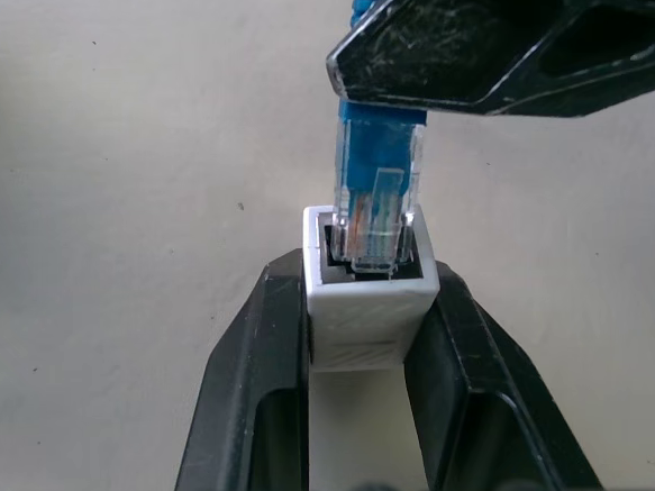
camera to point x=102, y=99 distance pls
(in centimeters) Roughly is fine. 11 cm
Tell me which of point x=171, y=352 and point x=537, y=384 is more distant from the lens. Point x=171, y=352
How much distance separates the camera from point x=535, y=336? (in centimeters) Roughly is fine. 10 cm
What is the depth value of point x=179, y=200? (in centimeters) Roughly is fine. 10 cm
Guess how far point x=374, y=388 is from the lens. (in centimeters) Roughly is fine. 9 cm
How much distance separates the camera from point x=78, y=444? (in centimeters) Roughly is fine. 8 cm
